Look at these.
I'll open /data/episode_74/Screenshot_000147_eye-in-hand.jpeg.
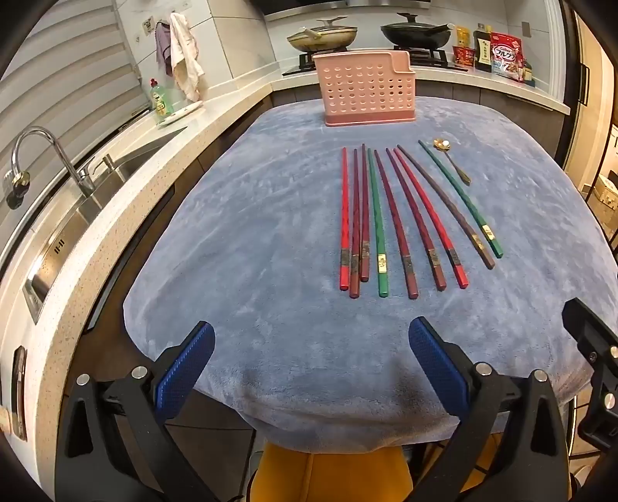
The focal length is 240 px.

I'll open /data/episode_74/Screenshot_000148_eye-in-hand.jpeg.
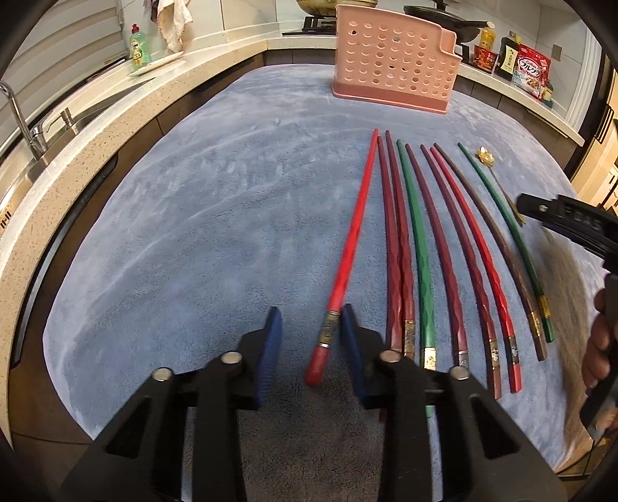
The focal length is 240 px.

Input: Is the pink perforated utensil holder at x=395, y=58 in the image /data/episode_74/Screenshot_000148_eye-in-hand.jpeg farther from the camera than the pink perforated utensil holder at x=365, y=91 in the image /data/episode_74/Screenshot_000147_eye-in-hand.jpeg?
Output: No
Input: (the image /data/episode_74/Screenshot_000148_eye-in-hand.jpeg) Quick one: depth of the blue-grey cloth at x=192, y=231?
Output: Approximately 15.4 centimetres
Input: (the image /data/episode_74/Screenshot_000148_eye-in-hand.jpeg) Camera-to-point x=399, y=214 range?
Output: Approximately 16.1 centimetres
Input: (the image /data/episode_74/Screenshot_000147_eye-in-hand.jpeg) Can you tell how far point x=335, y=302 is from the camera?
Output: Approximately 18.9 centimetres
